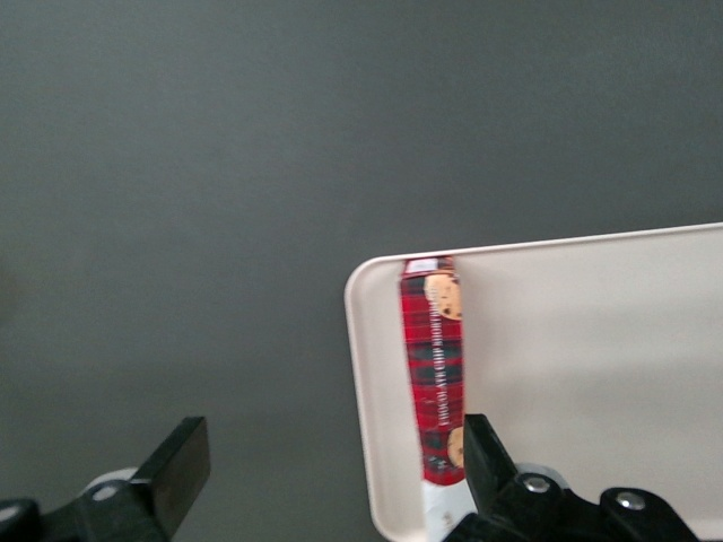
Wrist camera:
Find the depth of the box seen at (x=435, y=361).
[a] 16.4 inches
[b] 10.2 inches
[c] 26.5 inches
b
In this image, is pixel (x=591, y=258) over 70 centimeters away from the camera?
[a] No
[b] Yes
a
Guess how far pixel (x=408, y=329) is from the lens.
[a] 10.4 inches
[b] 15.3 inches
a
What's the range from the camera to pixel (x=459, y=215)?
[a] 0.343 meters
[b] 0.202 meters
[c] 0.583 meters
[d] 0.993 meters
a
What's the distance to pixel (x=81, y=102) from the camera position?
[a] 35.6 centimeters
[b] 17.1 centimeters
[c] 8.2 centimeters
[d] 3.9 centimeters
a
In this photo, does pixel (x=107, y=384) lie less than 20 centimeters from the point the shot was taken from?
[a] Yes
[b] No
b
